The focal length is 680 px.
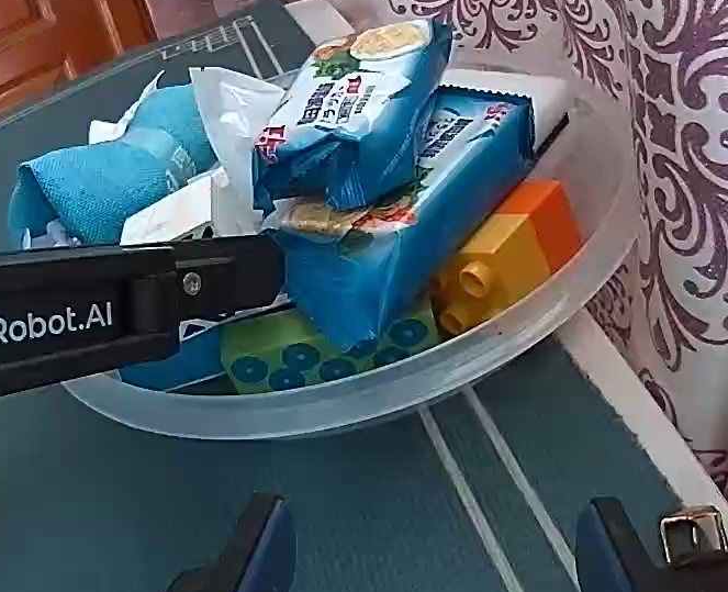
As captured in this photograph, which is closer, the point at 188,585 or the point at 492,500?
the point at 188,585

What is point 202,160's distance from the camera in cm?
24.4

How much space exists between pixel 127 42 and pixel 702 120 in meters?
1.081

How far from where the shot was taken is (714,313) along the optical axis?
5.66 inches

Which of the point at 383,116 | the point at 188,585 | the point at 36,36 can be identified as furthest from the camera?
the point at 36,36

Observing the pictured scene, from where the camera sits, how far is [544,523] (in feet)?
0.507

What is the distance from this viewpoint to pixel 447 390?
0.153m

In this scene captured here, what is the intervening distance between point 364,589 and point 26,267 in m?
0.109

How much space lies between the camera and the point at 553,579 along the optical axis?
142 mm

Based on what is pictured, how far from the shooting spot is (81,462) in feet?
0.687

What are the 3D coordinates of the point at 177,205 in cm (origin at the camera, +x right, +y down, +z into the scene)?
(-5.3, -2.5, 18.4)

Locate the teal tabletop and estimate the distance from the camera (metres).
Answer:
[387,556], 0.159 metres

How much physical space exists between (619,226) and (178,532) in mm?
152

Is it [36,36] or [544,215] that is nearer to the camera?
[544,215]

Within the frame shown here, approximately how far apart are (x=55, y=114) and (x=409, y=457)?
47.6 centimetres

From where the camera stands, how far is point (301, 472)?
0.186m

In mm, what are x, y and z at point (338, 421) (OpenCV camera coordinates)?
(-6, 28, 152)

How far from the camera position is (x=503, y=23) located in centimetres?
35.2
